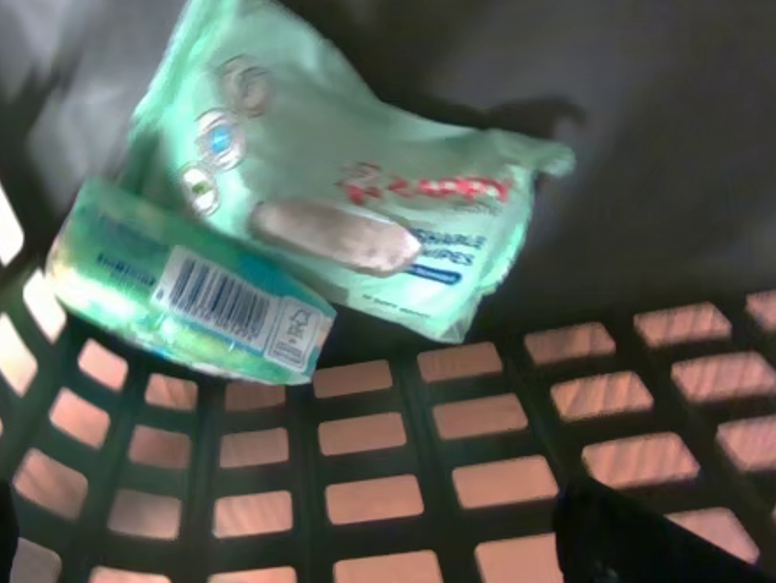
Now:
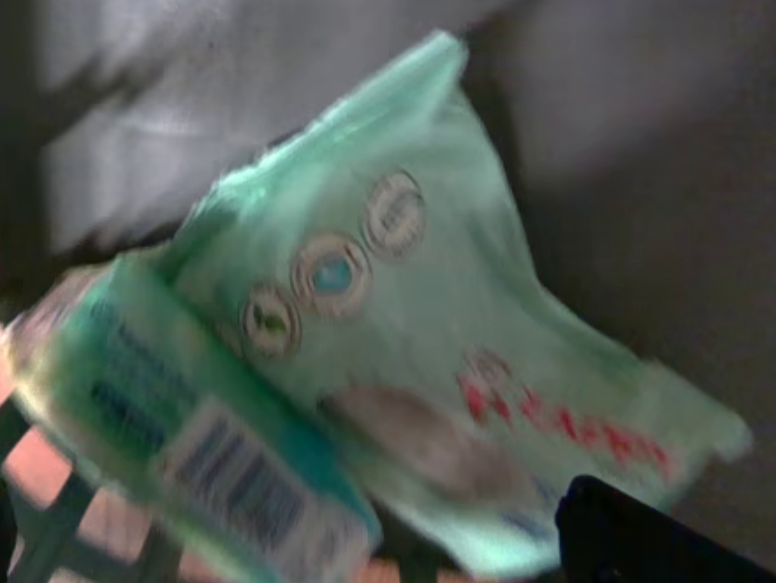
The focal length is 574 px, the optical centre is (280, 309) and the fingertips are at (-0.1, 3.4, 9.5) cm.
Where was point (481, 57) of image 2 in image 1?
out of view
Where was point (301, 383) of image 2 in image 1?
[234, 222]
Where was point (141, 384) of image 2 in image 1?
[128, 248]
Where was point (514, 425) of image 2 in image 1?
[388, 200]
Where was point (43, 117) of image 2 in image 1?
[15, 120]
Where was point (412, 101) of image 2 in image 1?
[221, 7]
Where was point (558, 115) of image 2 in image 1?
out of view
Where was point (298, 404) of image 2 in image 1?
[241, 240]
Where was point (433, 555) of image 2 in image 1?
[410, 346]
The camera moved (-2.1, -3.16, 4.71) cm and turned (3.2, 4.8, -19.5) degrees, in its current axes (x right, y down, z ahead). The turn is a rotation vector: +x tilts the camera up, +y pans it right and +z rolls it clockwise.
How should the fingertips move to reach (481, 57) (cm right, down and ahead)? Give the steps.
Same point in image 1: out of view, so can't triangulate
Depth by eye ~ 10.4 cm
Right of the camera = (x - centre x) * depth / focal length = (481 - 280) * 10.4 / 574 = 3.6 cm
Down from the camera = (y - centre y) * depth / focal length = (57 - 309) * 10.4 / 574 = -4.6 cm
Offset = (right, down, depth) - fingertips = (3.6, -4.6, 10.4) - (-0.1, 3.4, 9.5) = (3.7, -8.0, 0.9) cm
Between the fingers? no
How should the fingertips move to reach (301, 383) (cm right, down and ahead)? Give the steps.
Same point in image 1: (234, 222)
Lens distortion: small
Without the rotation = (234, 222) rotated by (-3.2, -4.8, 19.5) degrees = (213, 235)
Shift in y = 235 - 383 = -148 px
Pixels from centre = 235 - 309 = -74 px
Depth = (focal length * move down - pixels from centre * move ahead) / shift = (574 * (-3.16) - (-74) * 4.71) / (-148) = (-1813.84 - (-348.54)) / (-148) = -1465.3 / (-148) = 9.9 cm
Right of the camera = (x - centre x) * depth / focal length = (301 - 280) * 9.9 / 574 = 0.4 cm
Down from the camera = (y - centre y) * depth / focal length = (383 - 309) * 9.9 / 574 = 1.3 cm
Offset = (right, down, depth) - fingertips = (0.4, 1.3, 9.9) - (-0.1, 3.4, 9.5) = (0.5, -2.1, 0.4) cm
Between the fingers? maybe
